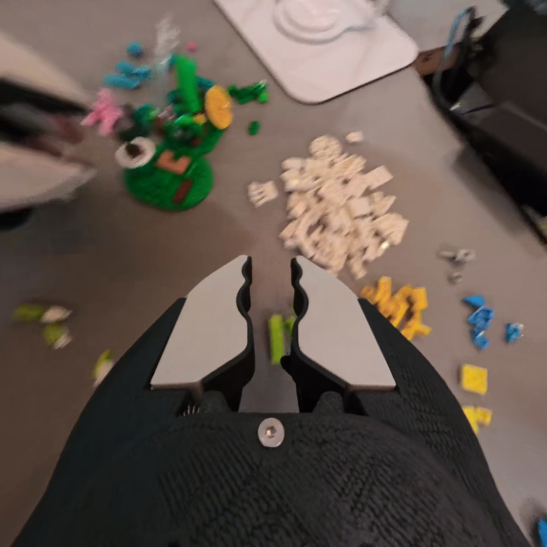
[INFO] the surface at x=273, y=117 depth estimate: 236 millimeters
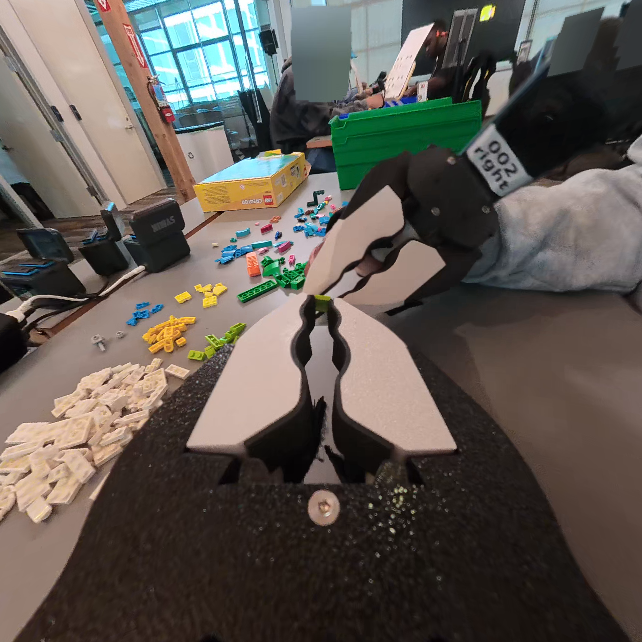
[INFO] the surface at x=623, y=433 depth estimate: 156 millimeters
